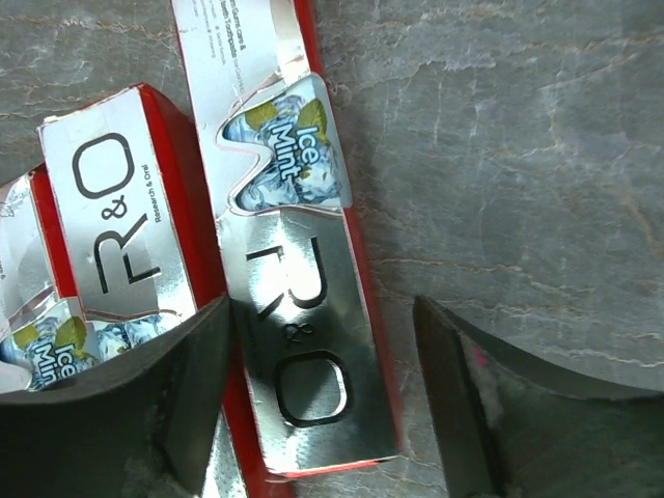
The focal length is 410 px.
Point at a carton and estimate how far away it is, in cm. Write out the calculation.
Position in the image: (326, 405)
Edge pixels: (219, 243), (355, 215)
Apparent size = √((355 - 219)² + (243 - 215)²) = 139 px
True size ≈ 4.8 cm
Distance from the camera = focal length · true size / apparent size = 410 · 4.8 / 139 = 14.2 cm
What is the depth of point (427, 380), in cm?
13.0
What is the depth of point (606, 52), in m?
0.156
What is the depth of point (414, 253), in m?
0.168
